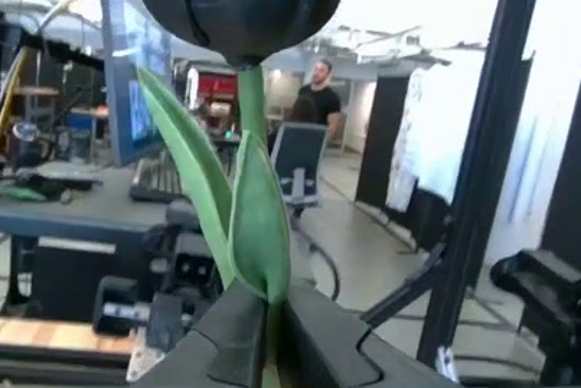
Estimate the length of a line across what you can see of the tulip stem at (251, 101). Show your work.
Physical size ≈ 1.4 cm
Opposite edges: (249, 68), (253, 133)
Size in the image = sqrt((253 - 249)^2 + (133 - 68)^2) = 65 px
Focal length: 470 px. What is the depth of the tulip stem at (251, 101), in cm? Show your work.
Distance from the camera = focal length * physical size / size in the image = 470 * 1.4 / 65 = 10.1 cm
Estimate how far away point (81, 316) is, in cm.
150.7
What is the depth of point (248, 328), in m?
0.075
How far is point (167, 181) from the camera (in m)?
1.208
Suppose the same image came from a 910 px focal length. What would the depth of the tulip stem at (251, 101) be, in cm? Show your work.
Distance from the camera = focal length * physical size / size in the image = 910 * 1.4 / 65 = 19.6 cm
